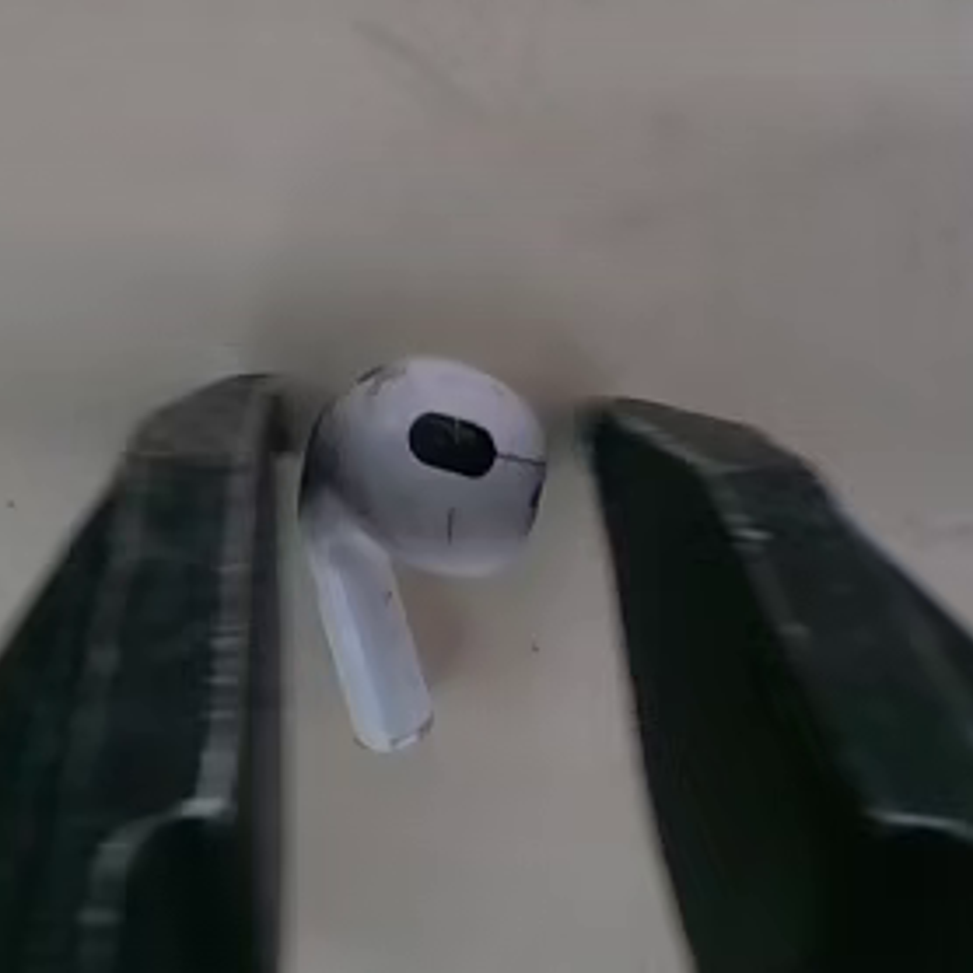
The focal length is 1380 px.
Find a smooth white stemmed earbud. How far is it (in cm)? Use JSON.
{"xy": [421, 470], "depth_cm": 9.5}
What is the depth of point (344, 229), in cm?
10.2
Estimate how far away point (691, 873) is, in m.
0.079
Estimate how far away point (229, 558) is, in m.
0.072
